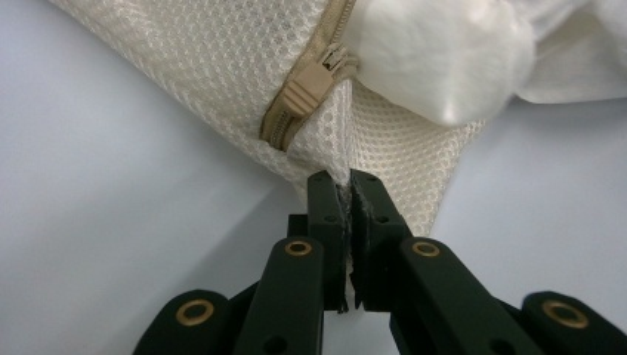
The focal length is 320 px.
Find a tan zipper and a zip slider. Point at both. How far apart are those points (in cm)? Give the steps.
Tan zipper: pixel (326, 65), depth ≈ 9.0 cm
Zip slider: pixel (308, 89), depth ≈ 8.7 cm
Difference across the image ≈ 0.9 cm
Depth difference = 9.0 − 8.7 = 0.3 cm
Total distance = √(difference across the image² + depth difference²) = √(0.9² + 0.3²) = 0.9 cm
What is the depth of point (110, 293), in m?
0.104
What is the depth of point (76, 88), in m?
0.130
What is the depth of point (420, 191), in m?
0.115
